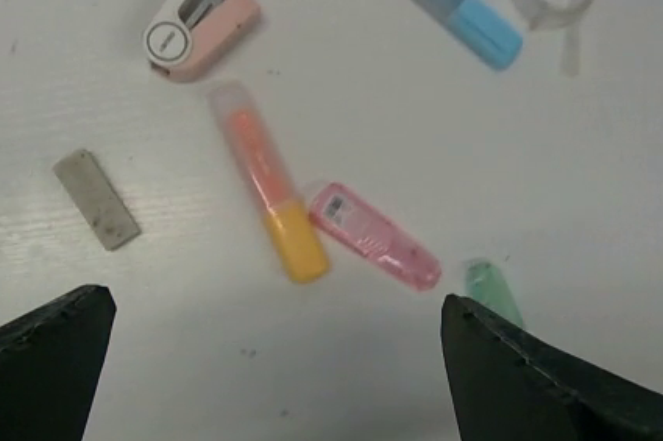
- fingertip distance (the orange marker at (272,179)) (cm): 19.2
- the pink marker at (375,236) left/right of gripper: right
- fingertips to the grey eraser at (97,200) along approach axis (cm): 13.9
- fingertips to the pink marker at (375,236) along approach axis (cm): 13.8
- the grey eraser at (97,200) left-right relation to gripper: left
